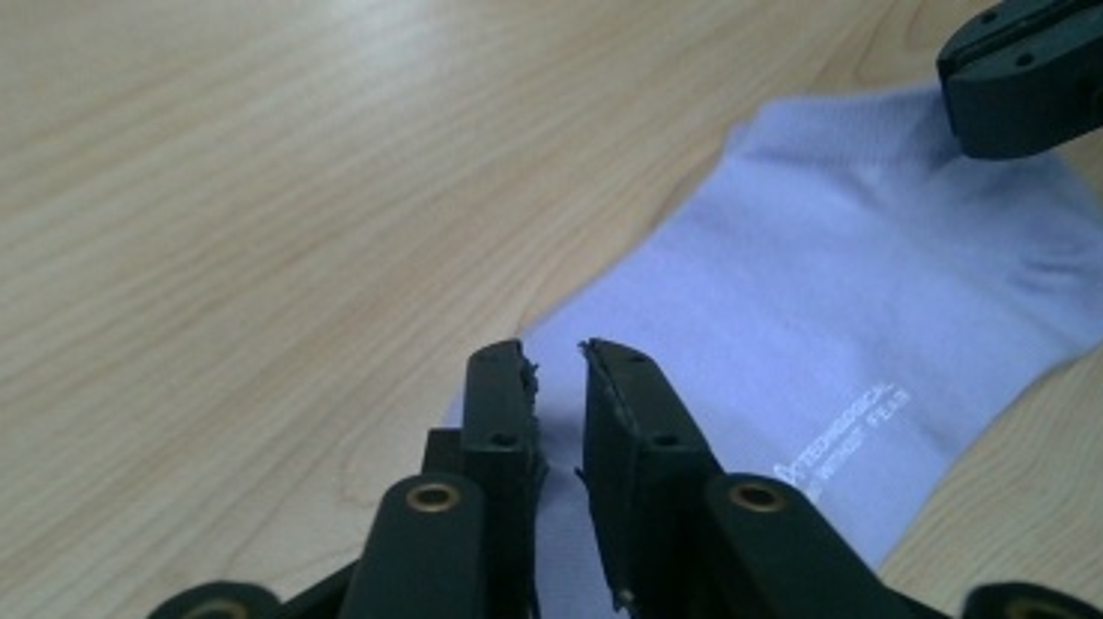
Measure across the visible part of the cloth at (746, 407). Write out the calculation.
Physical span: about 8.6 cm
Opposite edges: (613, 270), (886, 551)
Span in pixels = sqrt((886 - 613)^2 + (551 - 270)^2) = 392 px
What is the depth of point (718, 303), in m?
0.16
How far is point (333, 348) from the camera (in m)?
0.15
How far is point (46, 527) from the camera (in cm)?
12.8
